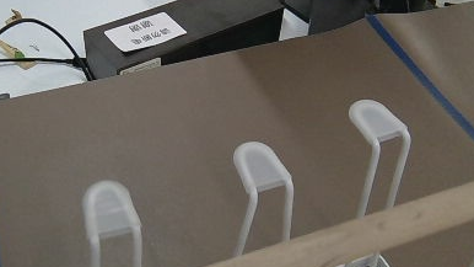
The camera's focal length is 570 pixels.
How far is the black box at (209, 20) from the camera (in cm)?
67.3
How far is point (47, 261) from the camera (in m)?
0.385
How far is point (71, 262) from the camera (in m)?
0.384
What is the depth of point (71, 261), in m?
0.385
